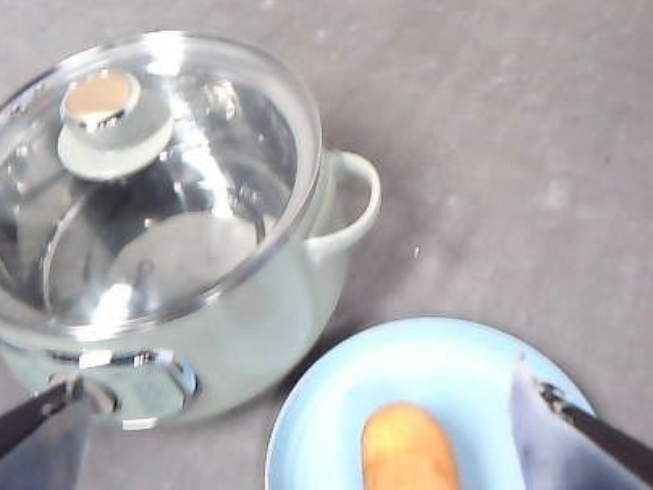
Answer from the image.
Input: Which direction, left or right as seen by the camera, moves the potato near (411, 482) horizontally farther from the lid near (131, 156)?
Output: Right
Input: Which half of the picture (left or right) would you mask so that the part of the plate near (450, 366) disappears?
Output: Right
Input: Were the lid near (131, 156) exchanged with an item placed at the very middle of the picture, in which direction, right or left, would the lid near (131, 156) be carried?
Output: Right
